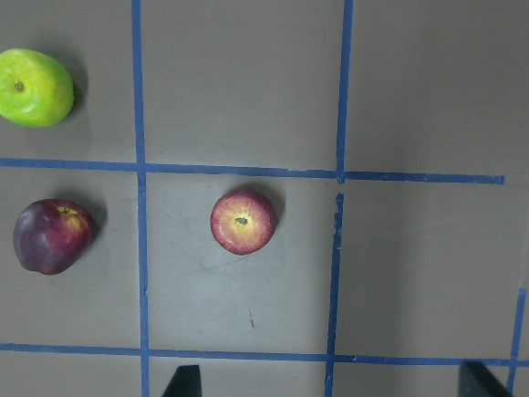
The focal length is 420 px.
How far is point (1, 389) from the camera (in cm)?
55.4
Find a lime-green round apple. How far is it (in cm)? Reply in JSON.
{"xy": [35, 81], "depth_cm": 43.4}
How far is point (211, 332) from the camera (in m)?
0.544
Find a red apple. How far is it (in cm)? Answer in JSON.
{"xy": [53, 228], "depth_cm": 45.4}
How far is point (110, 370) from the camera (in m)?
0.551
